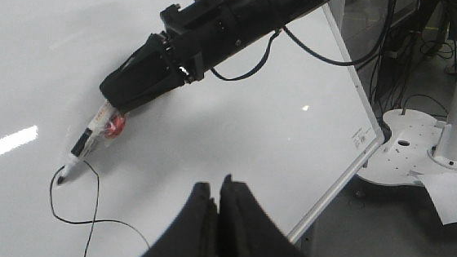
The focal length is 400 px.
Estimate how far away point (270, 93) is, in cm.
59.7
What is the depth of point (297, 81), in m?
0.650
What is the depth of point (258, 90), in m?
0.581
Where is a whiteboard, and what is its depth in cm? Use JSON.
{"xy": [55, 13], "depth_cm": 41.1}
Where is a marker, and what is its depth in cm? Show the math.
Position in the image: (85, 145)
Edges: (58, 184), (111, 105)
Apparent span = √((111 - 58)² + (184 - 105)²) = 95 px
Real span ≈ 9.1 cm
Depth = focal length · real span / apparent span = 400 · 9.1 / 95 = 38.3 cm
